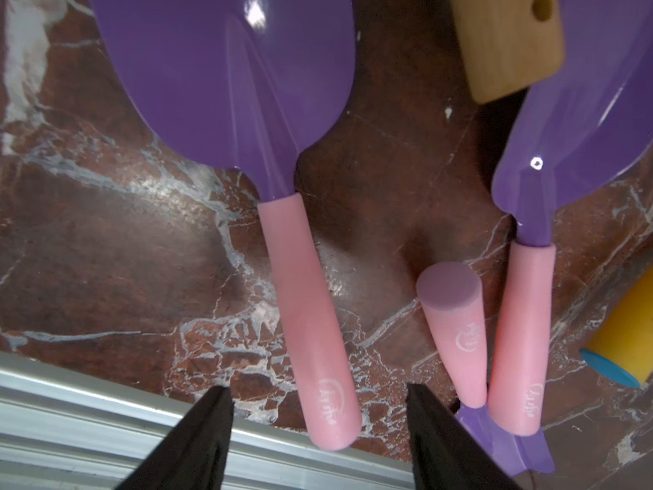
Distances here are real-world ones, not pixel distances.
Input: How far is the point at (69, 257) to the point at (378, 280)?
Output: It's about 5.1 in.
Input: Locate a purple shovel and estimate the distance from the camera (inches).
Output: (224, 85), 3.4 in
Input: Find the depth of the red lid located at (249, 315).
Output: I can't find the red lid in this picture.
